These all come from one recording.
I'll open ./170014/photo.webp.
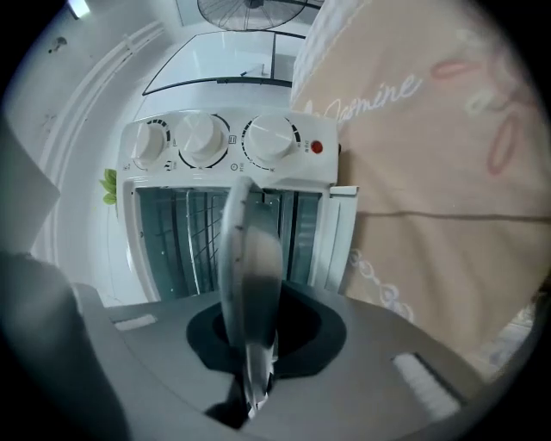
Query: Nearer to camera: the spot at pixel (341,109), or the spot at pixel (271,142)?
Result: I'd say the spot at pixel (271,142).
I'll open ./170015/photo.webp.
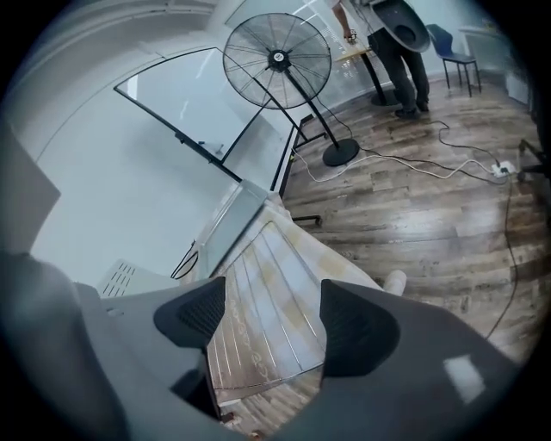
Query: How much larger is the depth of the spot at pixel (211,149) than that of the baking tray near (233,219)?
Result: 328 millimetres behind.
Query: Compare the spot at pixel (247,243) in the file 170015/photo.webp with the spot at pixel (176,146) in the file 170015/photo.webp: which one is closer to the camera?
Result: The closer one is the spot at pixel (247,243) in the file 170015/photo.webp.
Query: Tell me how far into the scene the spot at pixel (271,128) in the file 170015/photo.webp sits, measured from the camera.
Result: It's about 1542 millimetres away.
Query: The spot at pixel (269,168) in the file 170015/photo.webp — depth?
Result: Somewhere near 1443 millimetres.
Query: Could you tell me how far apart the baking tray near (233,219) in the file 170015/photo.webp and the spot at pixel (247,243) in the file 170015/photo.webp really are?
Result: They're about 127 millimetres apart.
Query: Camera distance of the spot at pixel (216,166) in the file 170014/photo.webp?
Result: Depth: 104 millimetres.
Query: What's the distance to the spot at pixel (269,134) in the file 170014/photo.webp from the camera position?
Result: 90 millimetres, roughly.
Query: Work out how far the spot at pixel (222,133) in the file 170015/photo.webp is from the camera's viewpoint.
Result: 739 millimetres.
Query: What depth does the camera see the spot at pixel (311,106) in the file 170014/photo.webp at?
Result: Depth: 226 millimetres.
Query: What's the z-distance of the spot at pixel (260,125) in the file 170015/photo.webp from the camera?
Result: Somewhere near 1408 millimetres.
